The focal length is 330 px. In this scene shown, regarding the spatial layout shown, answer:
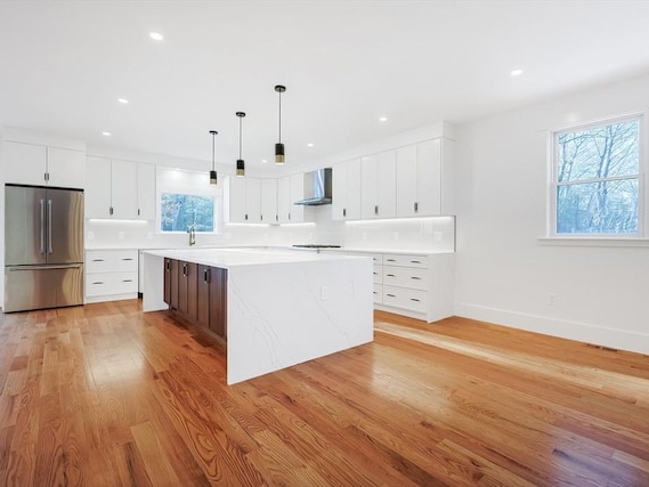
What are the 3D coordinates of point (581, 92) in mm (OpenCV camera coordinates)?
(2738, -1605, 3531)

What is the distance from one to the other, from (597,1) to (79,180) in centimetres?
649

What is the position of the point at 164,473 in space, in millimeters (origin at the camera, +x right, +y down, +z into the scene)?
(-733, 1058, 1532)

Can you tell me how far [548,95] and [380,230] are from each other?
9.62 ft

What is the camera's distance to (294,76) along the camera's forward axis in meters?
3.18

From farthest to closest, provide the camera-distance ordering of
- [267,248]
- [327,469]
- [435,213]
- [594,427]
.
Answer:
1. [267,248]
2. [435,213]
3. [594,427]
4. [327,469]

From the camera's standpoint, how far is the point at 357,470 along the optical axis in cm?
156

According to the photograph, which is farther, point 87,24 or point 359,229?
point 359,229

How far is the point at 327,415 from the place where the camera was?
6.68ft

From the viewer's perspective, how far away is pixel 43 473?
5.00 ft

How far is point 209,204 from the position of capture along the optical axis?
23.4 feet

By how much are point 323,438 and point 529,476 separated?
99cm

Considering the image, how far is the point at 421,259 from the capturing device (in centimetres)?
432

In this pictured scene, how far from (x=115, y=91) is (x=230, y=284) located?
8.73 feet

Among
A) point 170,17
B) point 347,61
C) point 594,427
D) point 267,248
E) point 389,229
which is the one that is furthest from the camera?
point 267,248

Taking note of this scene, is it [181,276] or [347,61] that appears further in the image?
[181,276]

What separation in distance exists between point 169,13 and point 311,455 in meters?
2.91

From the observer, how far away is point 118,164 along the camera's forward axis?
19.1 feet

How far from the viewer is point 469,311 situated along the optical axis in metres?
4.48

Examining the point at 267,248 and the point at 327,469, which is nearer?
the point at 327,469

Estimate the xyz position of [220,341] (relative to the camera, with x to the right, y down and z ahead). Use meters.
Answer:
(-1.07, 1.01, 3.45)

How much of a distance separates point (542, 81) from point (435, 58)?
127 centimetres

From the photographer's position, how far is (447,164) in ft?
14.8
